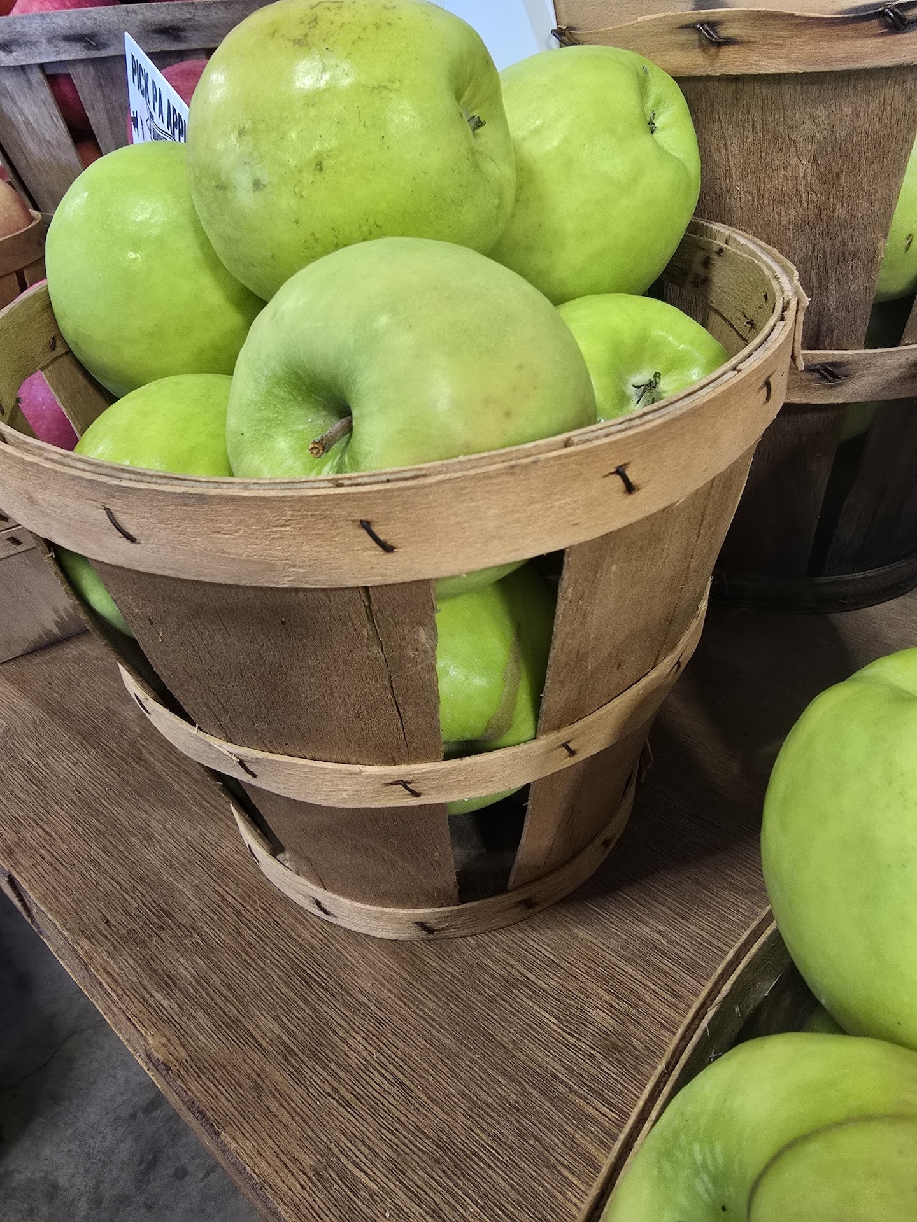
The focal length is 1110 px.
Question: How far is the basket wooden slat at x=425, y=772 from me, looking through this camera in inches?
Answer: ~11.1 in.

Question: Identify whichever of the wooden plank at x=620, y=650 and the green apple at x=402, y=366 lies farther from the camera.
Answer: The wooden plank.

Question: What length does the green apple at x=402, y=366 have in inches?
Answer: ~3.0 in.

